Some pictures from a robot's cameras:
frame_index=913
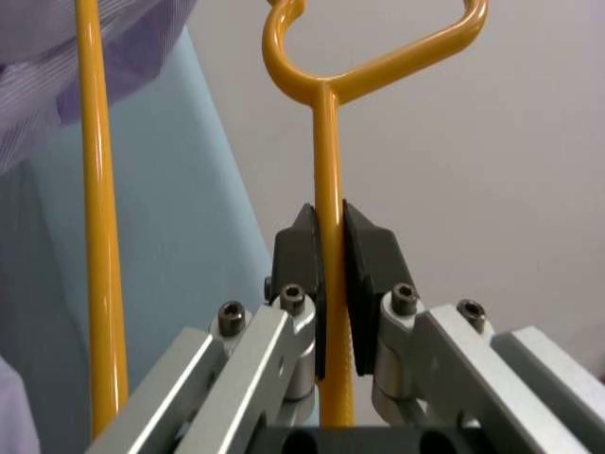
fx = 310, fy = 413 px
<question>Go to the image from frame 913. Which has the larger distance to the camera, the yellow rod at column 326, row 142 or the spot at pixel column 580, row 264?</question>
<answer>spot at pixel column 580, row 264</answer>
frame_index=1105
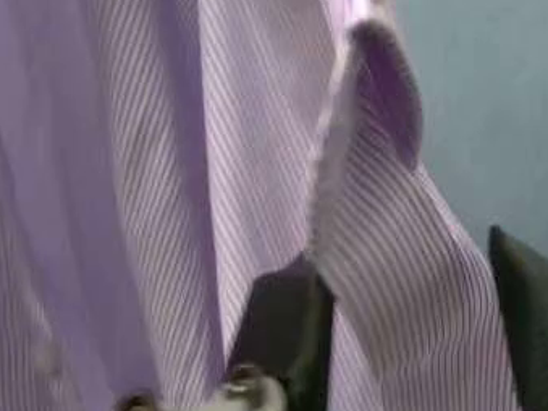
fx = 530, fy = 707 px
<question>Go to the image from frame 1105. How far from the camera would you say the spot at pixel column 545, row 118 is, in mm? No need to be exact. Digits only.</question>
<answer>507</answer>
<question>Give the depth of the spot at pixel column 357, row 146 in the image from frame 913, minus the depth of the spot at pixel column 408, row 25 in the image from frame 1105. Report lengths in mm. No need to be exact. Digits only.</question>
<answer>204</answer>
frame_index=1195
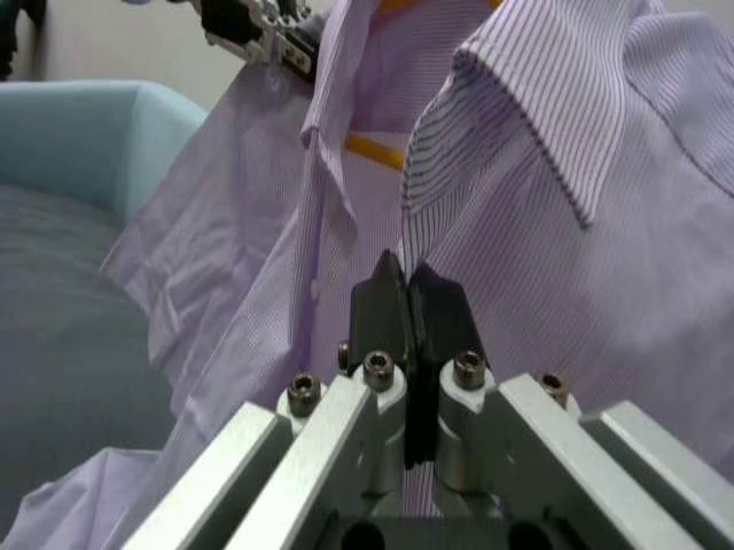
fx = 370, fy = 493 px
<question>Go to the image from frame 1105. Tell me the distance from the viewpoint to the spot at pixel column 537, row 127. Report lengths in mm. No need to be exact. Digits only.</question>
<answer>512</answer>
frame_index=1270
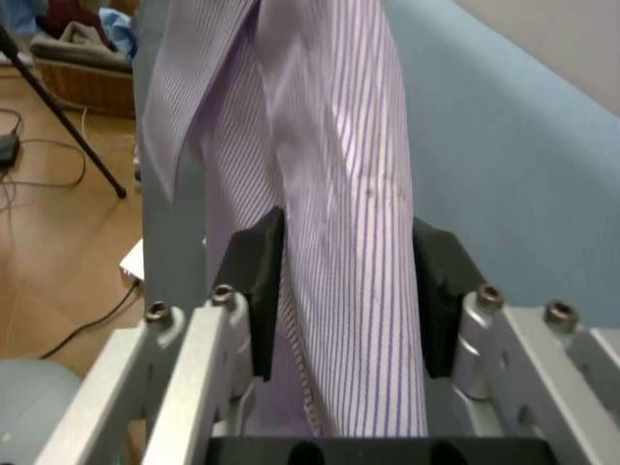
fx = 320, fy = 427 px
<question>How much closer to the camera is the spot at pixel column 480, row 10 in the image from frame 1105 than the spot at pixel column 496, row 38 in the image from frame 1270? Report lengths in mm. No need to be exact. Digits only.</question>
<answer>126</answer>
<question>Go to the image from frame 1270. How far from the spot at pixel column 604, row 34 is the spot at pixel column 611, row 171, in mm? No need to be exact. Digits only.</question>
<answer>178</answer>
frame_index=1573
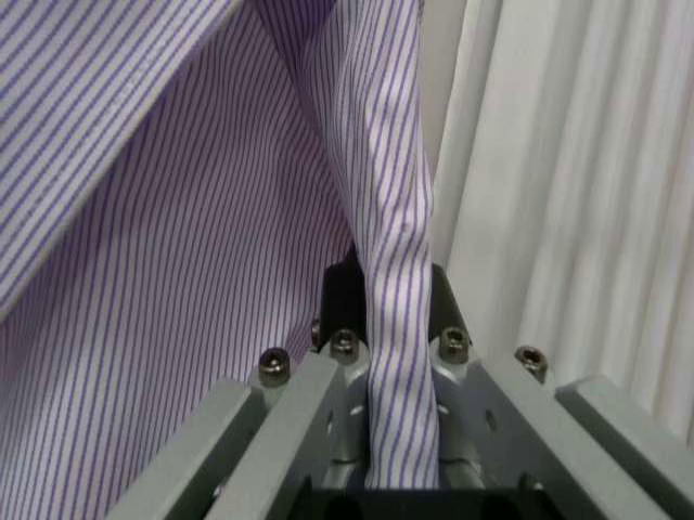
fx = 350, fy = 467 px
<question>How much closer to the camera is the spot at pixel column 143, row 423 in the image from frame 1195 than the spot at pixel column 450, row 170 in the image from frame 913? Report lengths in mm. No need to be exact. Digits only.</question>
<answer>189</answer>
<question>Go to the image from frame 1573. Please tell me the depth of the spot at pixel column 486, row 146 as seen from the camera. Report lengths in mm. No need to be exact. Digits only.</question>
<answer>464</answer>
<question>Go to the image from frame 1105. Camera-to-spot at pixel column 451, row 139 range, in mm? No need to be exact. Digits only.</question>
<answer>555</answer>
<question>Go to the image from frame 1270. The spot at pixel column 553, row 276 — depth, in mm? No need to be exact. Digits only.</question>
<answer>528</answer>
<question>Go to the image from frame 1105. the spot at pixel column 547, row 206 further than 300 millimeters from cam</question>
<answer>yes</answer>
